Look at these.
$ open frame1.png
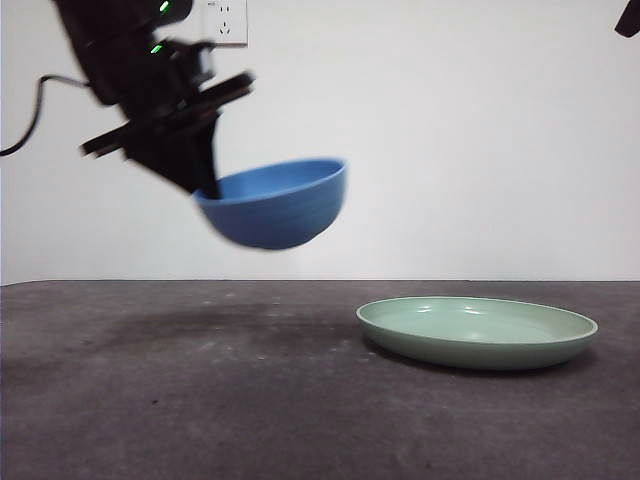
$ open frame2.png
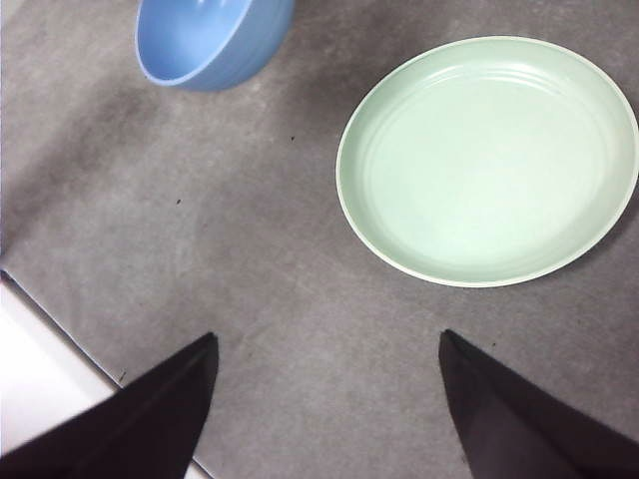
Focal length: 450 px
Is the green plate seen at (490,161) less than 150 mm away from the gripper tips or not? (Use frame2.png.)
Nope
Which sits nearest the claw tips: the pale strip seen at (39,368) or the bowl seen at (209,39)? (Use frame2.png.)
The bowl
